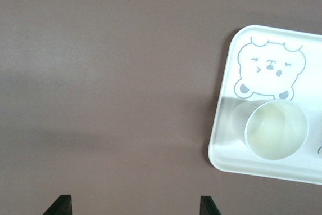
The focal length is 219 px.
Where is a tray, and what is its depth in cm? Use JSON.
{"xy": [305, 169], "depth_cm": 35.6}
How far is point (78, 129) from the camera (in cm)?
34.9
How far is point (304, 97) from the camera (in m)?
0.333
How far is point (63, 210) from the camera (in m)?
0.136
